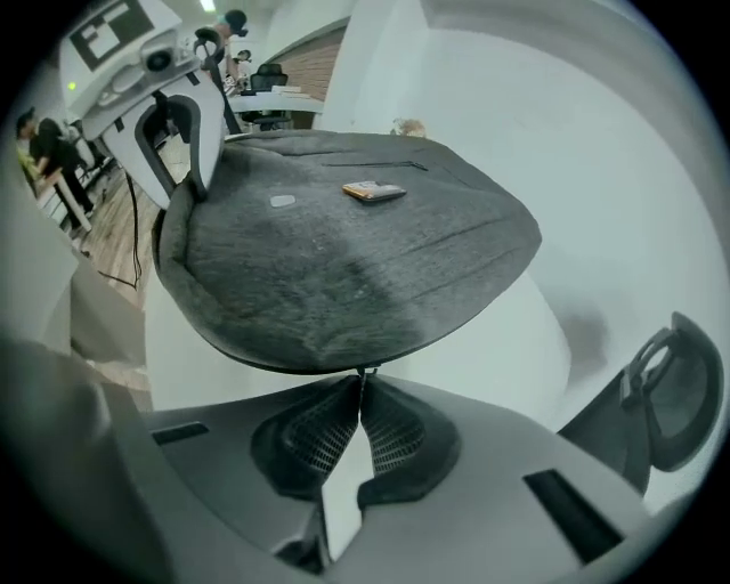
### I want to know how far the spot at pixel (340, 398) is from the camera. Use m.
0.085 metres

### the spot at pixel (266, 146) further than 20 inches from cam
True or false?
false

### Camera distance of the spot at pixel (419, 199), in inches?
7.1 inches

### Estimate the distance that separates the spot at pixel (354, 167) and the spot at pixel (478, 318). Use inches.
9.8 inches

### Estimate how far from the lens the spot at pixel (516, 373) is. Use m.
0.162 metres

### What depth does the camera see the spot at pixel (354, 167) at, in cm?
20.0 centimetres

